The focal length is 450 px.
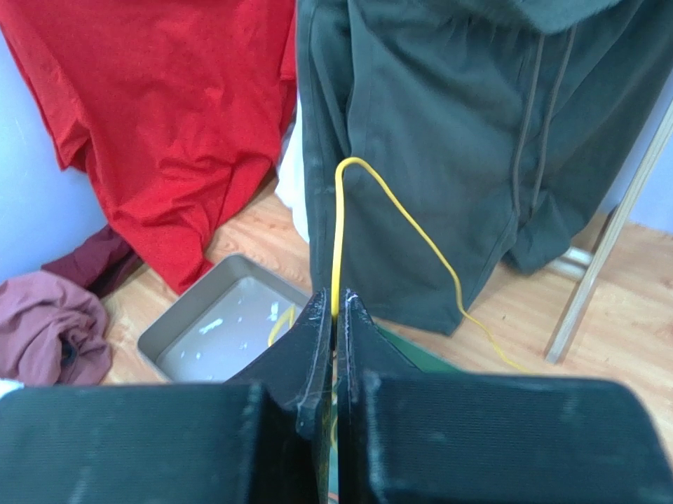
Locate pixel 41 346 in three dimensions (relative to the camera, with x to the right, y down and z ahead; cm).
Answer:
(-37.0, 11.9, 55.9)

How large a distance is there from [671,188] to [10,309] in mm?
871

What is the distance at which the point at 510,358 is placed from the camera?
0.543 meters

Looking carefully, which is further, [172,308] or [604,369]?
[172,308]

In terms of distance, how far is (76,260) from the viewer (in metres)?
0.667

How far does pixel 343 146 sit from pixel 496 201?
0.224 m

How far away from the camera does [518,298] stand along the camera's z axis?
592 millimetres

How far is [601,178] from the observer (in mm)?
544

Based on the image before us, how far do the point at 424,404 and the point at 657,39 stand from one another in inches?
21.21

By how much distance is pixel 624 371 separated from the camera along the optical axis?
1.690 feet

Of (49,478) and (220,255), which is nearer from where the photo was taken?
(49,478)

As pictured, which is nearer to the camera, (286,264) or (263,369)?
(263,369)

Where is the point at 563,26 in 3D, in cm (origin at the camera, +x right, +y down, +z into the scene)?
(17.0, -16.9, 33.5)

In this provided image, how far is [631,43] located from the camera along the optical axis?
426mm

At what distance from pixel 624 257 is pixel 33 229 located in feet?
2.745

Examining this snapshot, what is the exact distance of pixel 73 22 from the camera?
21.67 inches

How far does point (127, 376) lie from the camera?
0.594 meters

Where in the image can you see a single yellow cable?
[340, 207]
